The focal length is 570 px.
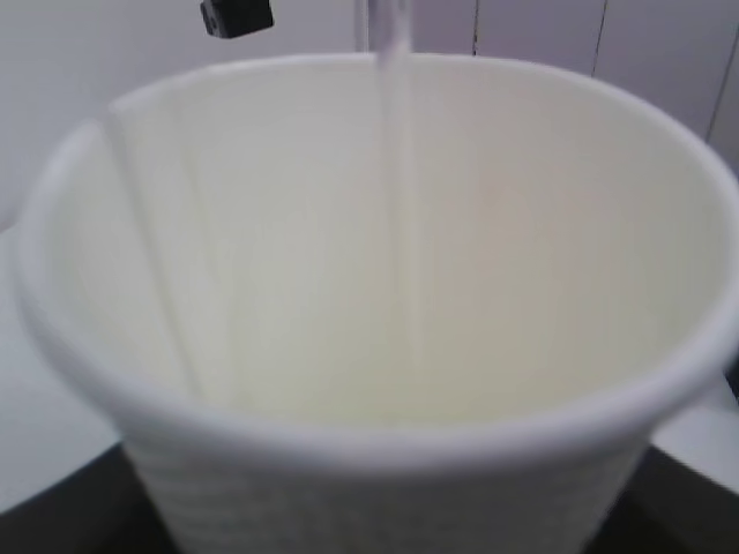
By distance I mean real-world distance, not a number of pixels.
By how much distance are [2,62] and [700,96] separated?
7.240 feet

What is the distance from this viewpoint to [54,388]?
34.7 centimetres

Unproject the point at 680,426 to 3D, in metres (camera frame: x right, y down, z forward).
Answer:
(0.173, 0.094, 0.319)

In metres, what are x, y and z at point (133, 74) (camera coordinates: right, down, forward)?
(-0.273, -0.213, 0.663)

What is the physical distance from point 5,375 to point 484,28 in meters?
1.952

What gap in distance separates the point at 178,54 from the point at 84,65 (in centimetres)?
13.0

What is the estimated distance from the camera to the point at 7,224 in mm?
563

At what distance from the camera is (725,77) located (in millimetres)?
2045

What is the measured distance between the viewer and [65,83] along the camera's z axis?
0.597 meters

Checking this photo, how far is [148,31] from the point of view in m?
0.664

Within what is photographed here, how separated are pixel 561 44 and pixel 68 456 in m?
2.120

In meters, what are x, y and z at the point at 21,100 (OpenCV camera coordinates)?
(-0.345, -0.156, 0.569)

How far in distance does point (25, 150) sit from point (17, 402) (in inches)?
13.52

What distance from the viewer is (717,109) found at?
2.120m

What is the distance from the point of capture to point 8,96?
0.560m

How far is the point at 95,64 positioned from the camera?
2.026 ft

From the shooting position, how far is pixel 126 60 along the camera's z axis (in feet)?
2.131

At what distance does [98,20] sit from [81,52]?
40 mm
